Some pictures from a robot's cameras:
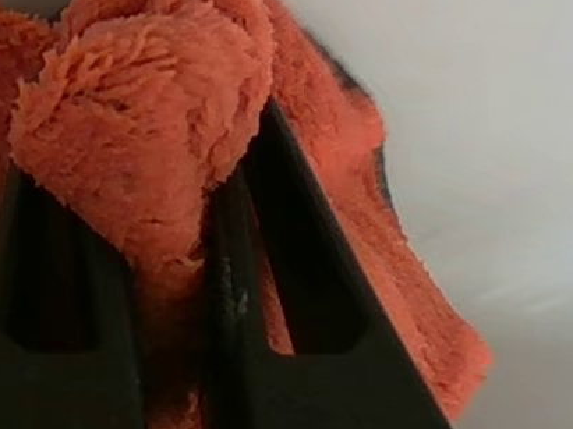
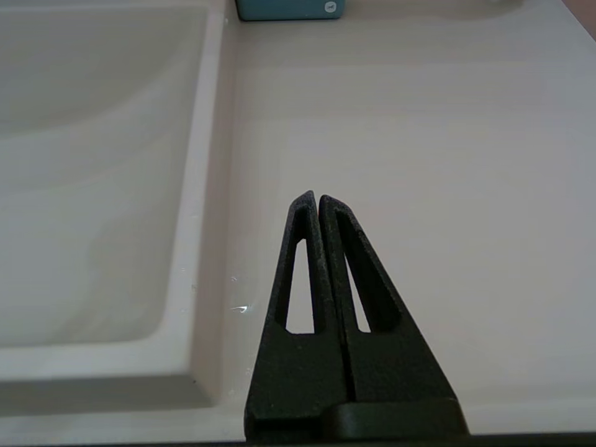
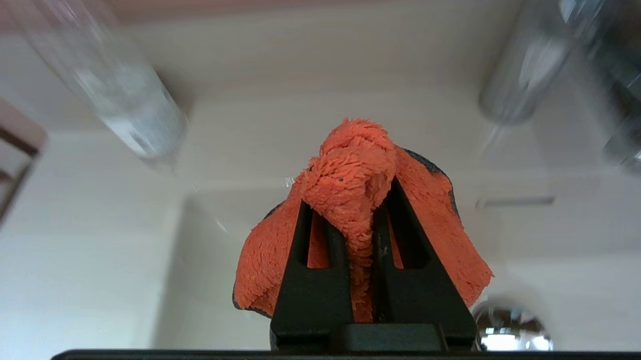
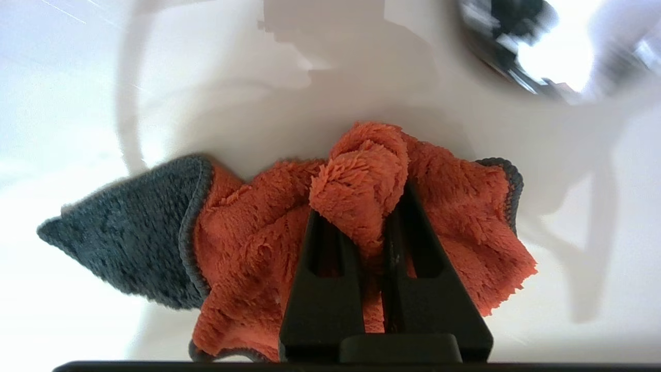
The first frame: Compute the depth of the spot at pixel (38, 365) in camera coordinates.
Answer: 3.2 inches
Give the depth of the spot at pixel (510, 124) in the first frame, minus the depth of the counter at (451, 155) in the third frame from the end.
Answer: -5.1 inches
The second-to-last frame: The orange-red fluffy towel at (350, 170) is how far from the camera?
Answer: 3.6 inches
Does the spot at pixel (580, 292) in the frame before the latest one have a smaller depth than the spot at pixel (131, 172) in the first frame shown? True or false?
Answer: false
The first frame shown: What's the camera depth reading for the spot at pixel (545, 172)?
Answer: 8.2 inches
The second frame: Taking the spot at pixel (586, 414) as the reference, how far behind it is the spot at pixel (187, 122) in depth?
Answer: 2.5 inches
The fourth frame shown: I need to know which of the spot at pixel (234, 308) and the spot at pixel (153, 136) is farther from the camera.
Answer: the spot at pixel (153, 136)
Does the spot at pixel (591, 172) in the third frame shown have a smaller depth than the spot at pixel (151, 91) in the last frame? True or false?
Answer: false
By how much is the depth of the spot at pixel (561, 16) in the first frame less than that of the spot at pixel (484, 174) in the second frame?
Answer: 5.0 inches
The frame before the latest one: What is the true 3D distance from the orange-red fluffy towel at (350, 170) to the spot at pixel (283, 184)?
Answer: 9.1 inches
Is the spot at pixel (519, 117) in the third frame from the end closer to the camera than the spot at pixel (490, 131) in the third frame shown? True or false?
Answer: false
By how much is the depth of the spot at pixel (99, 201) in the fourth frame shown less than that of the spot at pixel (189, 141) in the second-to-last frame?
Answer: 8.6 inches
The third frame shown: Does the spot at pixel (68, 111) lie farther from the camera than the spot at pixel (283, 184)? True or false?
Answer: true
